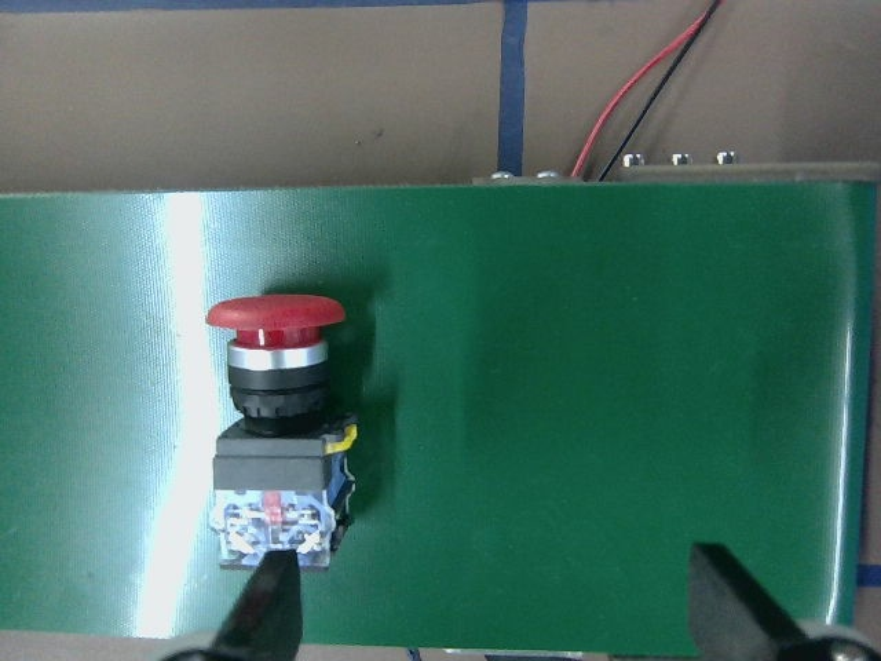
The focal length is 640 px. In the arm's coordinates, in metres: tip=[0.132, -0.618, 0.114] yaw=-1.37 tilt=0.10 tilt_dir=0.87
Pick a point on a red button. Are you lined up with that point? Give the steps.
Red button: pixel (273, 320)
Spot straight below the gripper: (491, 506)
Gap right in the image ≈ -0.061 m
Gap up in the image ≈ 0.062 m
Image right, in the arm's axes = (cos(yaw), sin(yaw)) = (cos(-1.37), sin(-1.37)) = (0.199, -0.980)
Image up, in the arm's axes = (-sin(yaw), cos(yaw)) = (0.980, 0.199)
Move = gap right × image right + gap up × image up = -0.061 × (0.199, -0.980) + 0.062 × (0.980, 0.199) = (0.049, 0.072) m
New position = tip + move = (0.132, -0.618) + (0.049, 0.072) = (0.181, -0.546) m
Distance to move = √(0.049² + 0.072²) = 0.087 m
Lined up (within 0.02 m)? 0.087 ≥ 0.02, so no
